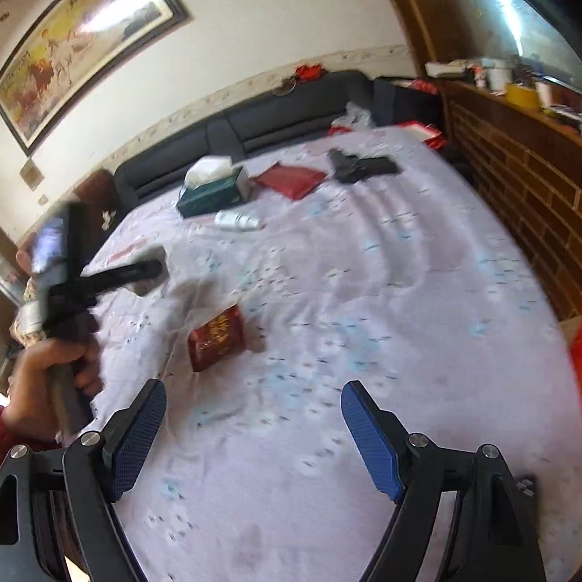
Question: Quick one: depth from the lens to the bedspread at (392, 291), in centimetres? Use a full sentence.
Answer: In this image, the depth of the bedspread at (392, 291) is roughly 24.6 centimetres.

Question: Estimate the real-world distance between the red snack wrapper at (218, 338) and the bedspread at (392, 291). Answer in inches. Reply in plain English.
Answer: Straight-line distance, the red snack wrapper at (218, 338) to the bedspread at (392, 291): 7.0 inches.

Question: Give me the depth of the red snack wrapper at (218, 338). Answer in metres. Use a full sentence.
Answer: The range from the camera to the red snack wrapper at (218, 338) is 0.266 metres.

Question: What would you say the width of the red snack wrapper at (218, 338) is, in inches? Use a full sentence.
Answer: The width across the red snack wrapper at (218, 338) works out to 1.6 inches.

